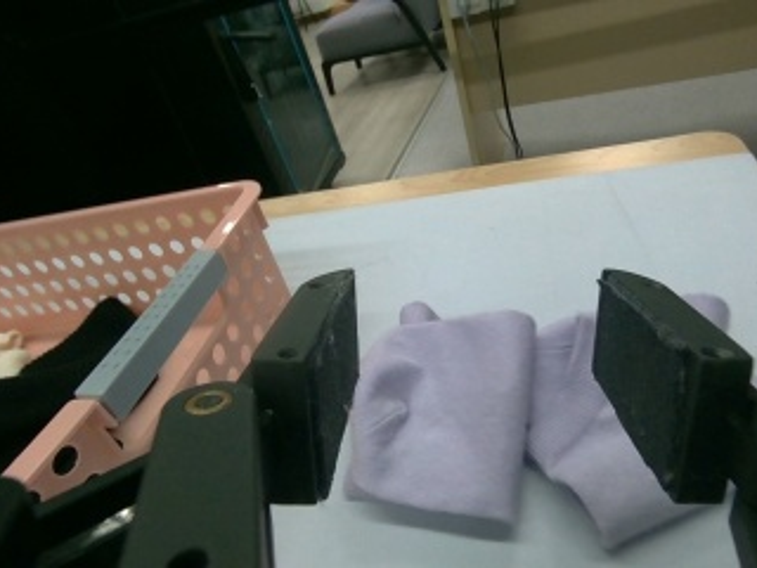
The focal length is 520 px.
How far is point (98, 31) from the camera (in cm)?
114.4
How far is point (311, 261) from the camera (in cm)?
35.7
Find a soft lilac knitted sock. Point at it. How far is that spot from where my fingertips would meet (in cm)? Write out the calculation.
Where the fingertips would meet: pixel (477, 313), depth ≈ 11.2 cm
Soft lilac knitted sock: pixel (443, 394), depth ≈ 21.2 cm
Ahead = object depth - fingertip depth = 21.2 - 11.2 = 10.0 cm
Right of the fingertips ≈ -0.6 cm
Down from the fingertips ≈ 3.9 cm
Distance = √(ahead² + right² + down²) = √(10.0² + (-0.6)² + 3.9²) = 10.8 cm
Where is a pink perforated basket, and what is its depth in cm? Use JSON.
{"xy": [29, 270], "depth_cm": 32.8}
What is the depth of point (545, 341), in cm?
21.7
